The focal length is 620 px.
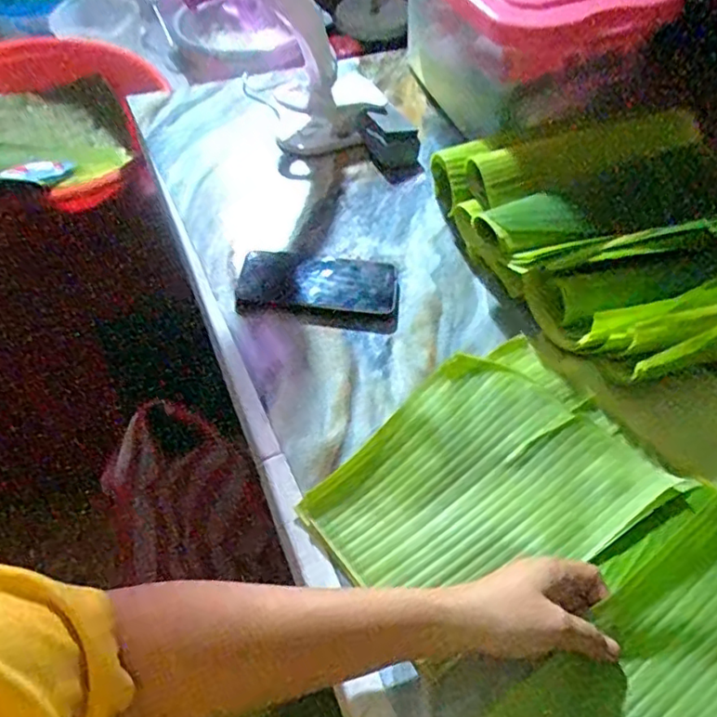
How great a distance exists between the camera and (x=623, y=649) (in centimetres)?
42.6

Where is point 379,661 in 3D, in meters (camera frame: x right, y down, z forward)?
(0.013, 0.191, 0.392)

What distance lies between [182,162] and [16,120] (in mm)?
435

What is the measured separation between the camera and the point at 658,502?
0.51 m

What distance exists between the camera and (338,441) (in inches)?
21.33

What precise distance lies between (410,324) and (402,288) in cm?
4.6

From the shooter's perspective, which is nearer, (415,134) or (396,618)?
(396,618)

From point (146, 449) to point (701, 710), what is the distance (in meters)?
0.82

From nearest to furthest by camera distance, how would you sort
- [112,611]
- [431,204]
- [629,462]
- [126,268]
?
[112,611], [629,462], [431,204], [126,268]

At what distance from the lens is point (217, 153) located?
0.77m

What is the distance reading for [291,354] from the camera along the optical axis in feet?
1.95

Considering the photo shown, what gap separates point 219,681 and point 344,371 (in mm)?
303

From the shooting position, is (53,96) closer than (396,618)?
No

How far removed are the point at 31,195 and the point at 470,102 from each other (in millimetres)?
638

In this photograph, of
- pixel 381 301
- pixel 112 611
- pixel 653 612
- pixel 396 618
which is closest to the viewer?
pixel 112 611

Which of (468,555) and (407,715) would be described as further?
(468,555)

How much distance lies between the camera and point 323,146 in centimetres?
77.3

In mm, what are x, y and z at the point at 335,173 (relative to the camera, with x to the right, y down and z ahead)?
(-28, -228, 766)

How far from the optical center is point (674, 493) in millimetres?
515

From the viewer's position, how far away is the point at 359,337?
615mm

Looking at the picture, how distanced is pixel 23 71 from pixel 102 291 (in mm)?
397

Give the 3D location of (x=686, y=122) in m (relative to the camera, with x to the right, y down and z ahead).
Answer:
(0.368, -0.265, 0.697)

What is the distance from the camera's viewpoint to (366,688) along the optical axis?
41.8 centimetres
